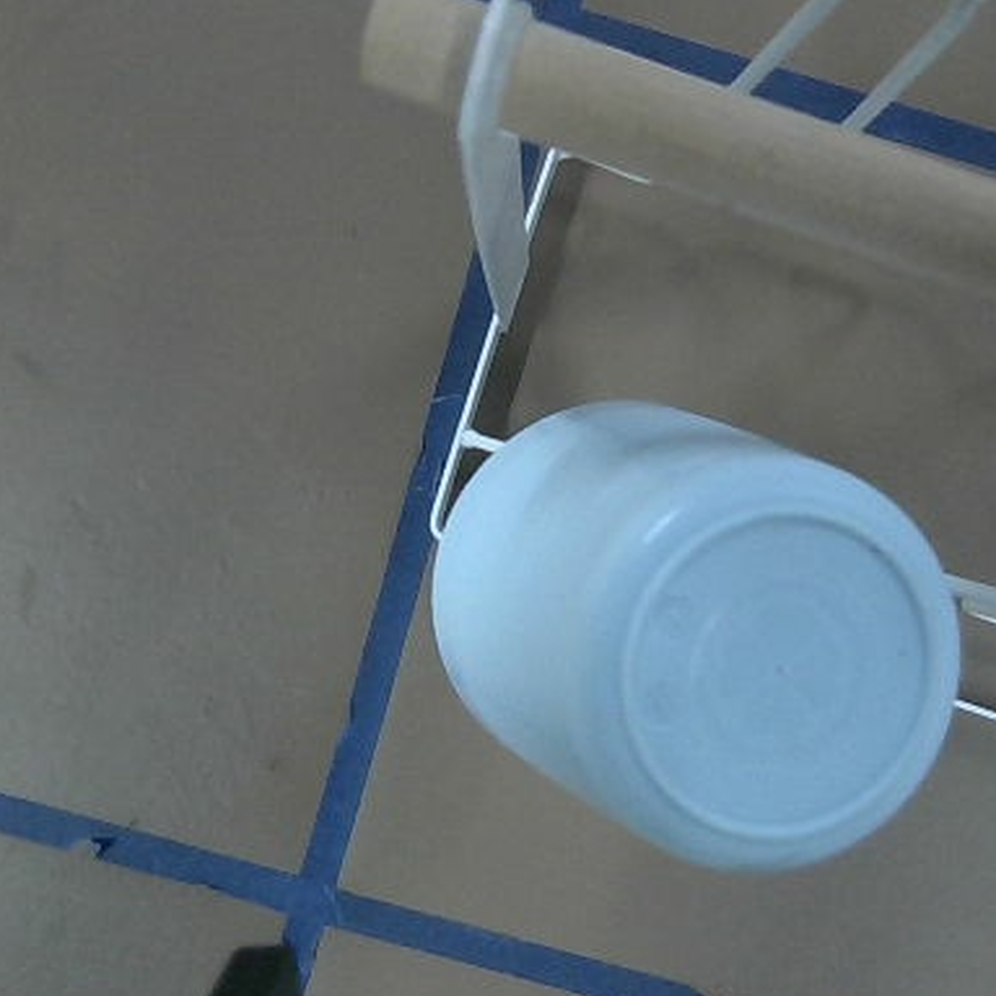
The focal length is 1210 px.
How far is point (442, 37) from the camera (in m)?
0.14
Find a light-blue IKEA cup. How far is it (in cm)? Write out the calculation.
Pixel: (688, 616)
Endpoints: (619, 821), (769, 445)
Size in the image = √((769 − 619)² + (821 − 445)²) = 405 px
Actual size ≈ 5.5 cm
Depth = focal length × actual size / size in the image = 1210 × 5.5 / 405 = 16.4 cm
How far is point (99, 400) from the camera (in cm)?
31.5
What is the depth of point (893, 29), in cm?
31.7
